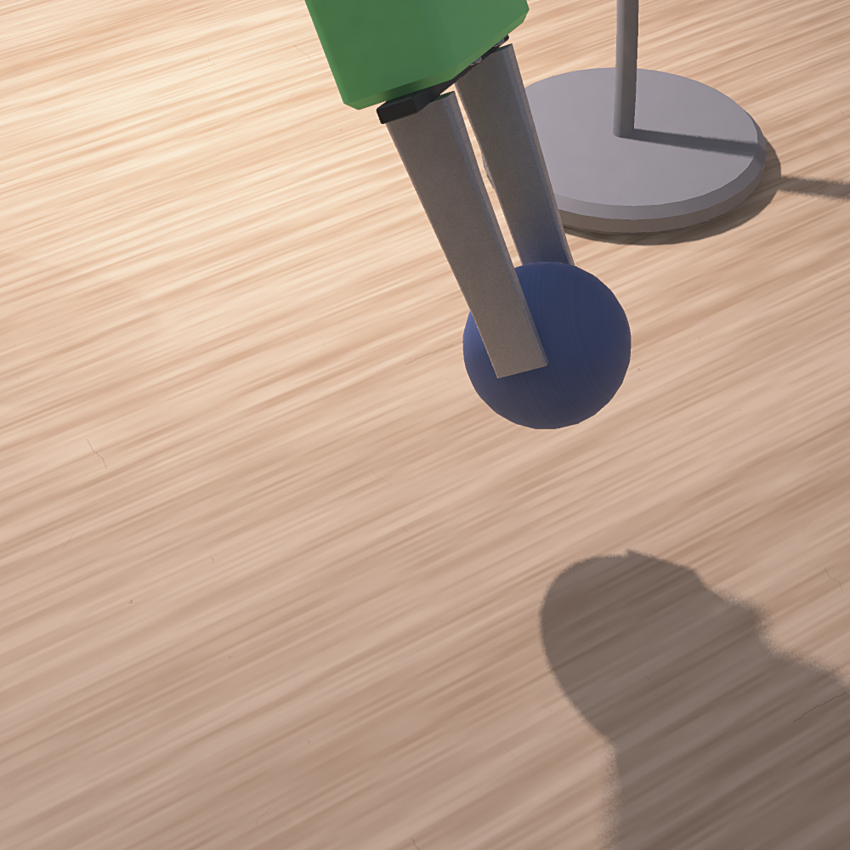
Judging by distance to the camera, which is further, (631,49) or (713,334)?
(631,49)

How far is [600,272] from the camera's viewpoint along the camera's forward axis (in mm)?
886

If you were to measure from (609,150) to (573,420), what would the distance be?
0.291m

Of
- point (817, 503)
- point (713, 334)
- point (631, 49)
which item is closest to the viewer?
point (817, 503)

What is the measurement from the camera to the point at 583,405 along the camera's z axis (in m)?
0.682

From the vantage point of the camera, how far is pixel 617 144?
37.20 inches

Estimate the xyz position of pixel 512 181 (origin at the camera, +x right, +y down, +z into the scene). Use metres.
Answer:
(0.036, -0.099, 0.716)

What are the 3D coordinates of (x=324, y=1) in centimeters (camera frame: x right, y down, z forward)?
(-3.5, -14.7, 61.1)

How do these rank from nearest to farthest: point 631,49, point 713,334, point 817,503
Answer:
1. point 817,503
2. point 713,334
3. point 631,49

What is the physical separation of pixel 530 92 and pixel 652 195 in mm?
121

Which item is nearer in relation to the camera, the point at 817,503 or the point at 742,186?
the point at 817,503

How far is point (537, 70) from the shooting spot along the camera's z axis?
1.043m

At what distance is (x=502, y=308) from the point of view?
65.7 centimetres

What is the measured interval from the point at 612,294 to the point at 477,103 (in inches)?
3.76

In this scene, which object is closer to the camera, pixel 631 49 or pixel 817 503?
pixel 817 503

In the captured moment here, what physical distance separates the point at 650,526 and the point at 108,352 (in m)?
0.276

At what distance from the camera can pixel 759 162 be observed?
93.4cm

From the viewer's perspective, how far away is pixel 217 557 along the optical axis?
73.5 cm

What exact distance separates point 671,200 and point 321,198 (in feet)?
0.609

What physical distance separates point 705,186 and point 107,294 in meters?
0.310

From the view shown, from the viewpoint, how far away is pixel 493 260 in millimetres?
648

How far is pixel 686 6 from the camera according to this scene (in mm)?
1103

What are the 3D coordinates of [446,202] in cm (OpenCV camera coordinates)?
(0.8, -8.1, 64.1)
